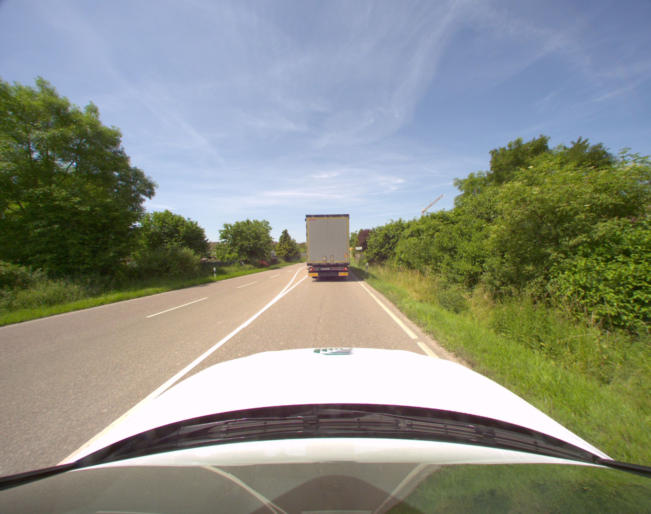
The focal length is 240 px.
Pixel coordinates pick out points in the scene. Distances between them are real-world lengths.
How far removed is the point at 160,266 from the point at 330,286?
12867mm

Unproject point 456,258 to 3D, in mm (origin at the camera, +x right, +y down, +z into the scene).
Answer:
(5168, 111, 9925)

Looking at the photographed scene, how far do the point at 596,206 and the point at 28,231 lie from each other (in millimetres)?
21143

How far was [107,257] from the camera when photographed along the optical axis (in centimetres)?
1190

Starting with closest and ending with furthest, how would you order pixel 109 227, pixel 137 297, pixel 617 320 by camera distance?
pixel 617 320, pixel 137 297, pixel 109 227

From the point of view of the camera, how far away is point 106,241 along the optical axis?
12.6 m

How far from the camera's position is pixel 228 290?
11.6 metres

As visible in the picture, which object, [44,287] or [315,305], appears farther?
[44,287]

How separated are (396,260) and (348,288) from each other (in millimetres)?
6166

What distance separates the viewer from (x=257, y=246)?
3193 cm

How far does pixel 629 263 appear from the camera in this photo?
15.8 feet

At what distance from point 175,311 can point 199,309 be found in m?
0.64

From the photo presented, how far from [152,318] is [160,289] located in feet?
24.2

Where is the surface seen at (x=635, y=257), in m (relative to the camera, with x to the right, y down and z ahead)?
(5.82, 0.04, 4.65)

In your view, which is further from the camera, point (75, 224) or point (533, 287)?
point (75, 224)

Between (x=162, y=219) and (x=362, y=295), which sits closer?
(x=362, y=295)

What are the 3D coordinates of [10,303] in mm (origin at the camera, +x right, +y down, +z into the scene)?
(-10585, 1569, 8073)

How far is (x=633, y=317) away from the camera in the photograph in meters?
4.44

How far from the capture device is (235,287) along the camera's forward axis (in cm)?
1269

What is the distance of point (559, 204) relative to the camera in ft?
19.4

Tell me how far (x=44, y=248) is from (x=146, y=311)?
880 cm

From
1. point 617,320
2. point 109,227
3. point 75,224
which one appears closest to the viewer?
point 617,320

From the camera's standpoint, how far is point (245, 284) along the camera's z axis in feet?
44.9
